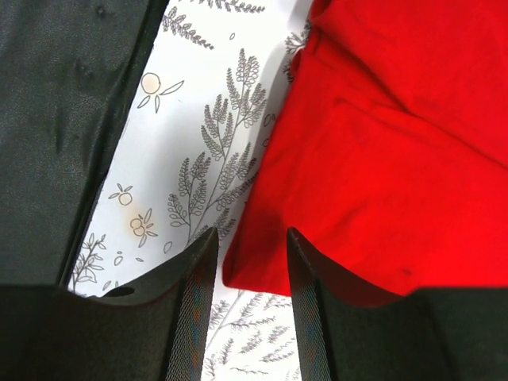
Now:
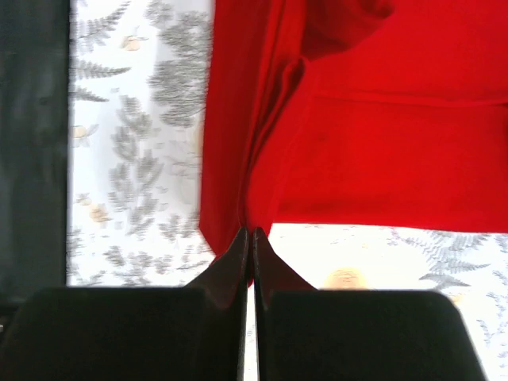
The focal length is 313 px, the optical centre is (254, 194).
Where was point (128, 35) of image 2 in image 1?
out of view
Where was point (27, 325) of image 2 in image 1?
on the gripper
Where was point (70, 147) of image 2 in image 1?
[125, 104]
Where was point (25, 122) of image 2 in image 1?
[58, 38]
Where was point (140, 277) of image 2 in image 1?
hidden
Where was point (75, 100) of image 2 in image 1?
[160, 29]
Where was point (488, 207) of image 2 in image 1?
out of view
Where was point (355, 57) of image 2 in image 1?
out of view
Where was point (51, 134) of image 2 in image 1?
[101, 74]
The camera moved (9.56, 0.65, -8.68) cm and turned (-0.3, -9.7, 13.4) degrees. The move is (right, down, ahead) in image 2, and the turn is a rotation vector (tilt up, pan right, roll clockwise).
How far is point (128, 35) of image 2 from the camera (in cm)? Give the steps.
In image 1: out of view, so can't triangulate
Depth by eye: about 21.6 cm
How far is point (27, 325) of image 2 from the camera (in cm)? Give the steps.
In image 1: it moves with the camera, so can't triangulate
Depth by eye: about 3.2 cm
